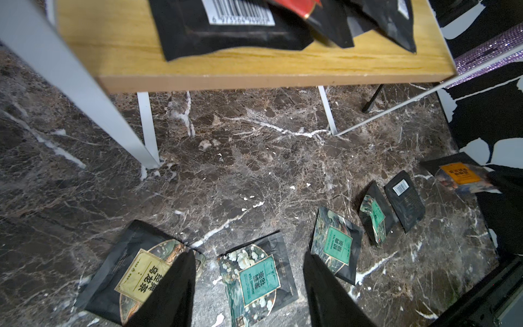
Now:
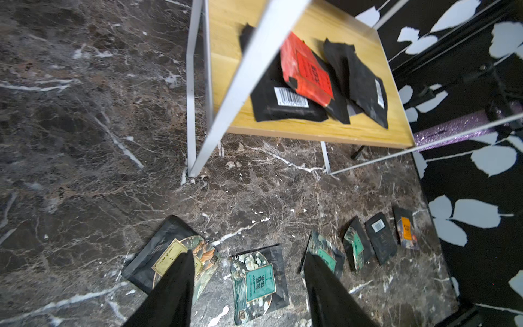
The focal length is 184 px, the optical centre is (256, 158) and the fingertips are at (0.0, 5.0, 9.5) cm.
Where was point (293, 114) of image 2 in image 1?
[245, 41]
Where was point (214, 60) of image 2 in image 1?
out of view
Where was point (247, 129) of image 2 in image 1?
[151, 78]
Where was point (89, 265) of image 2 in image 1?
[31, 300]
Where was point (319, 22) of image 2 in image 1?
out of view
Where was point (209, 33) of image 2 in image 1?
out of view
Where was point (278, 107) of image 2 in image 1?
[211, 29]
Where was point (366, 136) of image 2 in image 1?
[383, 67]
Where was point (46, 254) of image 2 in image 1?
out of view
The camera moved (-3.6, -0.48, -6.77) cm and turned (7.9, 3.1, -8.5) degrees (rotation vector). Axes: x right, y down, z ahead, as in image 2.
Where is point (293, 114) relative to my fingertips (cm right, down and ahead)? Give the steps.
In image 1: (245, 41)
Lens distortion: small
With the camera's turn undone = (245, 41) rotated by (-7.9, -3.1, 8.5) degrees = (251, 73)
Shift in x = 251 - 293 = -42 px
Pixels from centre = 251 - 256 = -5 px
Depth = (focal length · move right - pixels from centre · move ahead) / shift = (184 · (-3.6) - (-5) · (-6.77)) / (-42) = (-662.4 - 33.85) / (-42) = -696.25 / (-42) = 16.6 cm
Right of the camera ≈ 3.3 cm
Down from the camera ≈ -3.7 cm
From the fingertips = (right, down, depth) - fingertips = (3.3, -3.7, 16.6) - (0.0, 5.0, 9.5) = (3.3, -8.7, 7.1) cm
Would closing now pinch that exact spot? no
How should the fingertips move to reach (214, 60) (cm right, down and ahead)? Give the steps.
In image 1: out of view, so can't triangulate
Depth ≈ 14.5 cm
Right of the camera ≈ -3.3 cm
Down from the camera ≈ -7.3 cm
From the fingertips = (right, down, depth) - fingertips = (-3.3, -7.3, 14.5) - (0.0, 5.0, 9.5) = (-3.3, -12.3, 5.0) cm
Would closing now pinch that exact spot? no
